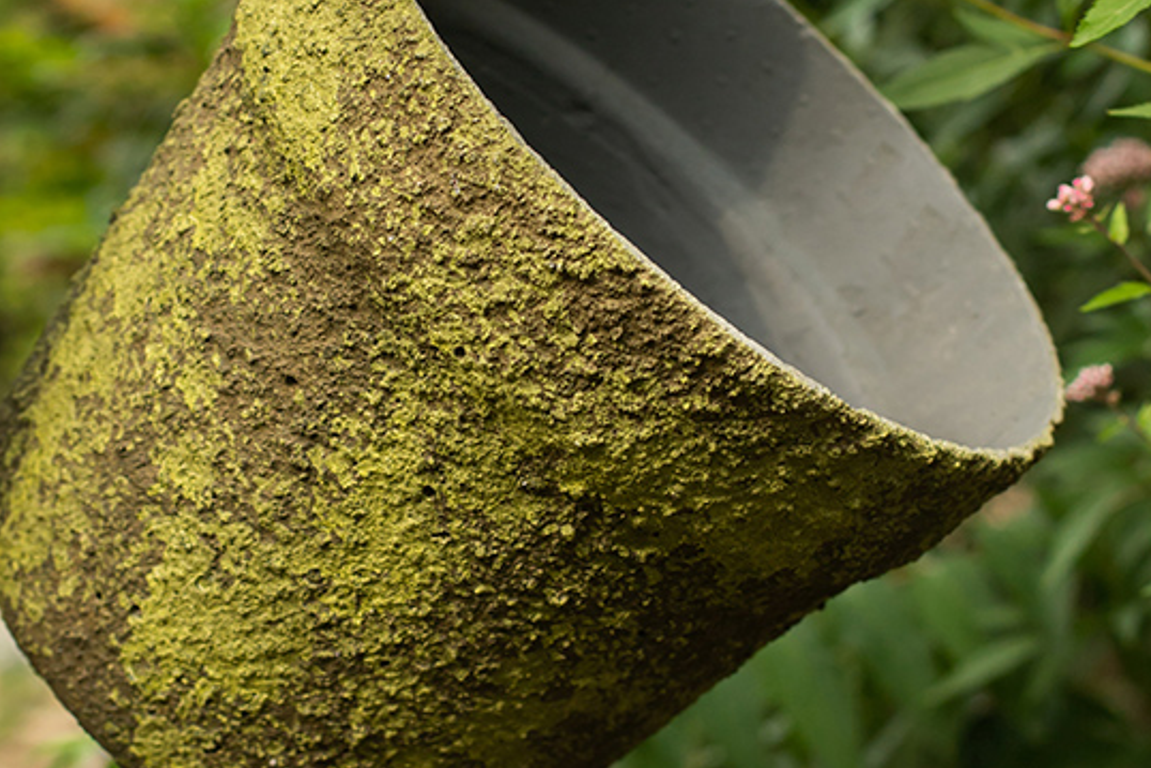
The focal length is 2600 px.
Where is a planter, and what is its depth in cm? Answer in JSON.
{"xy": [488, 379], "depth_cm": 70.4}
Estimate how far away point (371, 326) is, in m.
0.725
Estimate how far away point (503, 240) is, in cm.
68.9
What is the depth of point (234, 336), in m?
0.753
